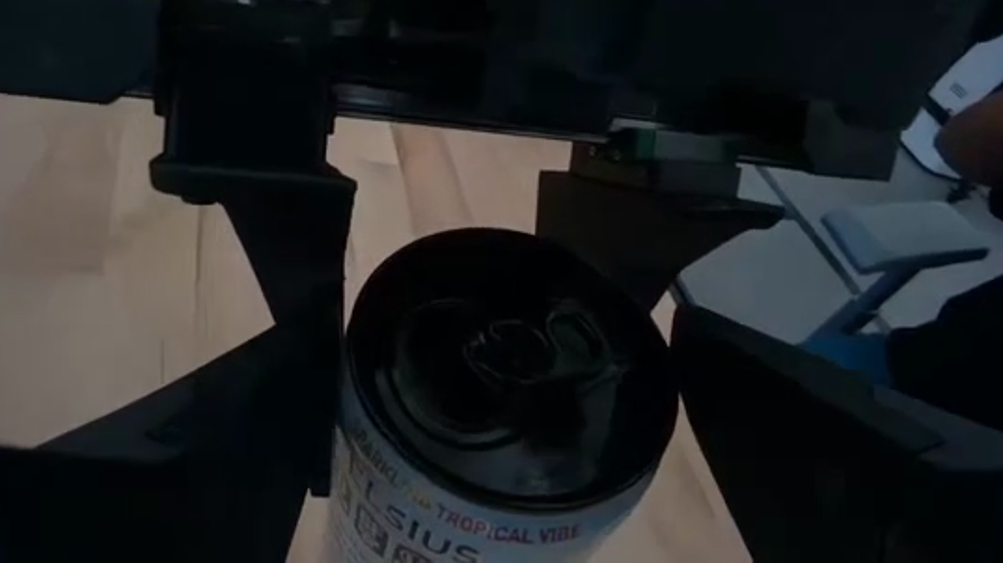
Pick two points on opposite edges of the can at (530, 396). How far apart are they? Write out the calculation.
Actual size ≈ 4.9 cm
Edges: (342, 396), (675, 396)
Size in the image = 675 - 342 = 333 px
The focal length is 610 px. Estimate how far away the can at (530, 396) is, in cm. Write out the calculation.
Depth = focal length * actual size / size in the image = 610 * 4.9 / 333 = 9.0 cm
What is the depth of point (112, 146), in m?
0.36
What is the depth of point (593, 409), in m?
0.09
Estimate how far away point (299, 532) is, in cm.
26.1
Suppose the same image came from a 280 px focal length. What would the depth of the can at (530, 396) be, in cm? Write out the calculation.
Depth = focal length * actual size / size in the image = 280 * 4.9 / 333 = 4.1 cm
